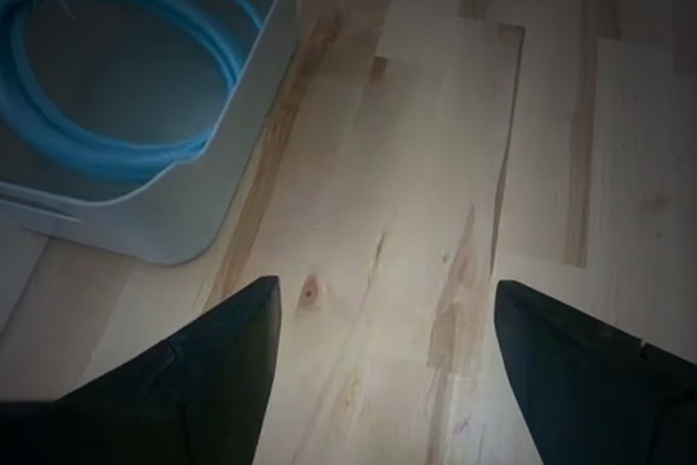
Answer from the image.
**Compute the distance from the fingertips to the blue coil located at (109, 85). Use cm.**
26.4 cm

